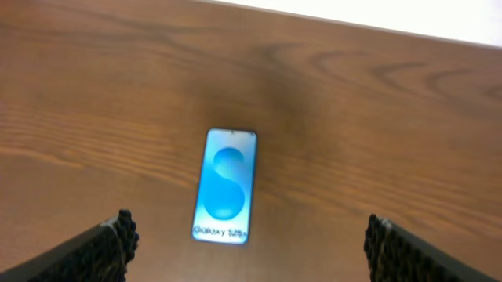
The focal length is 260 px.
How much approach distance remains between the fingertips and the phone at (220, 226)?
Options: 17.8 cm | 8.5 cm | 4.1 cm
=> 17.8 cm
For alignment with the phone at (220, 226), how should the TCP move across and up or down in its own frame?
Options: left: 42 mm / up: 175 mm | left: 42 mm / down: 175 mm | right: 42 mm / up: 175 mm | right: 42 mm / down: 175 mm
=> left: 42 mm / down: 175 mm
